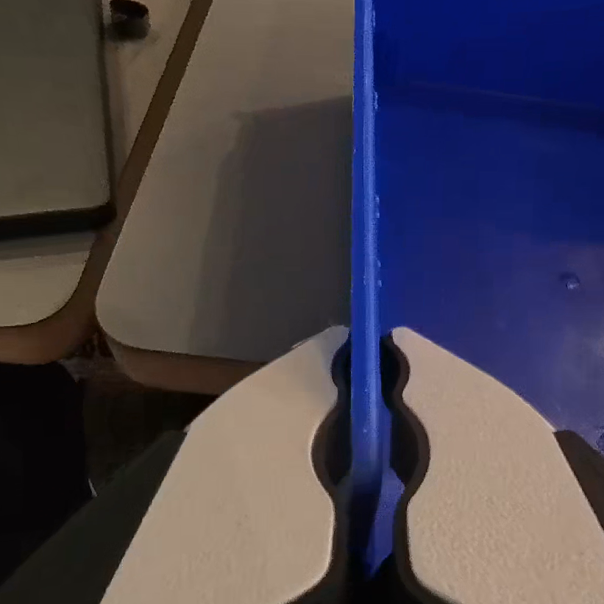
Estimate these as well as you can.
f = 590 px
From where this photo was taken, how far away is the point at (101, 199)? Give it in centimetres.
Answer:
The point at (101, 199) sits about 30.9 cm away.
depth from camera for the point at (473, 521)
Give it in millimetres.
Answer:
About 73 mm.
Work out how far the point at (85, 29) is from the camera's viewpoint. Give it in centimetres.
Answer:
38.4 cm or so.
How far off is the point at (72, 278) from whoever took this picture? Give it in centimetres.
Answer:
It's roughly 29.9 cm from the lens.
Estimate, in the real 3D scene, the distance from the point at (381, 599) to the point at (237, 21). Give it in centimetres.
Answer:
34.9 cm
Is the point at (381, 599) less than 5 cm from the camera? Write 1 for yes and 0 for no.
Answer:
0
